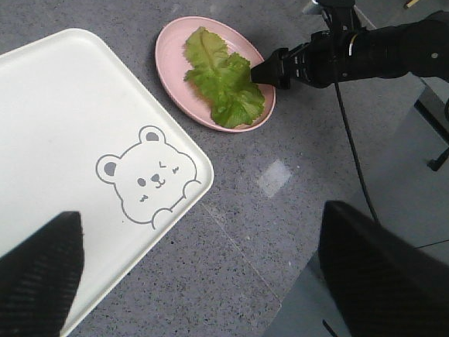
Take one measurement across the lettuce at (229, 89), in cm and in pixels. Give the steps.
Physical span ≈ 16.2 cm
Edge pixels: (191, 34), (252, 121)
Span in the image = √((252 - 191)² + (121 - 34)²) = 106 px
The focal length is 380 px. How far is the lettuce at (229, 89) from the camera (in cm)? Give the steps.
Depth = focal length × physical span / span in the image = 380 × 16.2 / 106 = 58.1 cm
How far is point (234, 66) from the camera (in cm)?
57.0
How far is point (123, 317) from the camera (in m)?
0.372
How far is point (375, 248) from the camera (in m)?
0.088
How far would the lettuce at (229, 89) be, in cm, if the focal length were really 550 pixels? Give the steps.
Depth = focal length × physical span / span in the image = 550 × 16.2 / 106 = 84.1 cm
